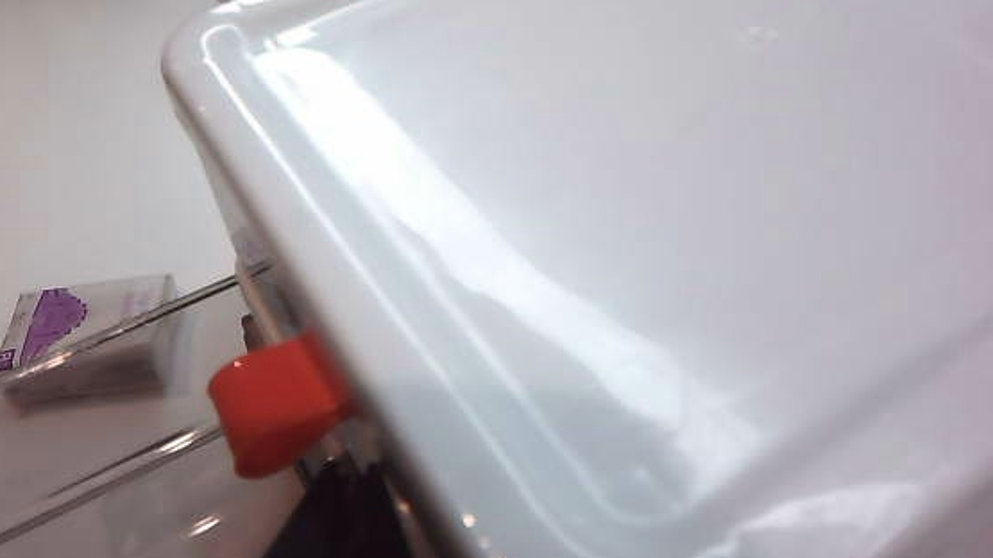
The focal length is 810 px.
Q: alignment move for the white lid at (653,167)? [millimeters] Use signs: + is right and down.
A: [+43, -16]
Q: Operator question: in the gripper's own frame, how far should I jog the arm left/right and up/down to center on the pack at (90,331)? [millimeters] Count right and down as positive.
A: [-155, +178]
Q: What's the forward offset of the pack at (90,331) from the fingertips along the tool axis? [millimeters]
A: 224
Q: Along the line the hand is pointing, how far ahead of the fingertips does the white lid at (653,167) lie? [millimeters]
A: 51
